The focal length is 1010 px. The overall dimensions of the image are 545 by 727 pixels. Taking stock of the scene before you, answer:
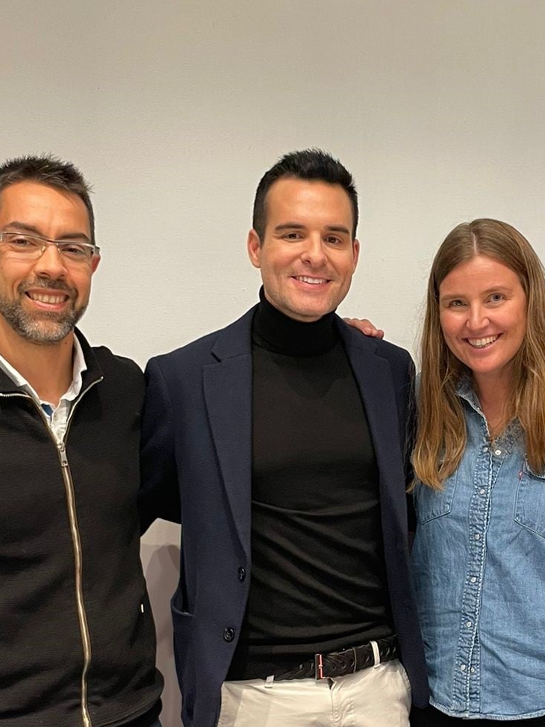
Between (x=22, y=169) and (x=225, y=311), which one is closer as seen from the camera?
(x=22, y=169)

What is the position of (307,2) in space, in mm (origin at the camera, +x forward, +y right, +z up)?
(2290, 83, 754)

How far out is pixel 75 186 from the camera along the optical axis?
1.85 metres

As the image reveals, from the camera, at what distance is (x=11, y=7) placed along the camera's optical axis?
2.36m

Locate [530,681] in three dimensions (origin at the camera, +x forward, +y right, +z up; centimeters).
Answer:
(180, 48, -59)

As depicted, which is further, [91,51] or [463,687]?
[91,51]

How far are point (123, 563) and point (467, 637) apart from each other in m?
0.66

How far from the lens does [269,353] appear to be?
1961mm

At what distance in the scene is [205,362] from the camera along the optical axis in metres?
1.93

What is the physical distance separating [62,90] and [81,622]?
1.20 m

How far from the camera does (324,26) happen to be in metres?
2.29

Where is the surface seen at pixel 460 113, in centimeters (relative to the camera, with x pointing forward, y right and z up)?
(225, 41, 53)

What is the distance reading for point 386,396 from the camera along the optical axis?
6.38ft

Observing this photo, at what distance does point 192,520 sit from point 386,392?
17.4 inches

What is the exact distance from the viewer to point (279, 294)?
1.89m

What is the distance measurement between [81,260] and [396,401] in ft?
2.07

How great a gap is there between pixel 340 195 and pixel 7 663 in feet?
3.31

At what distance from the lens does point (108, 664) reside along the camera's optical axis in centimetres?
172

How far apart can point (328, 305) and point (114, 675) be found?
0.76 metres

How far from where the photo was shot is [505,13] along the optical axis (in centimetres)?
224
